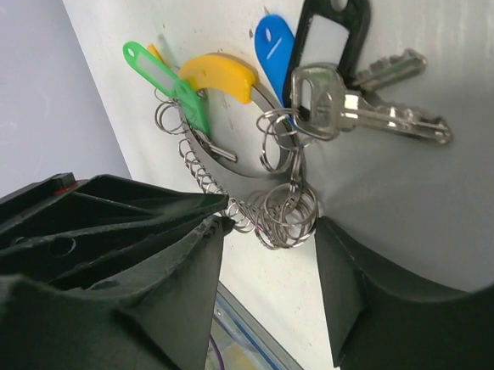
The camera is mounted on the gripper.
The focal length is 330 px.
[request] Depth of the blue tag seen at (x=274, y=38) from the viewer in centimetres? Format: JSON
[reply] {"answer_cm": 12.6}
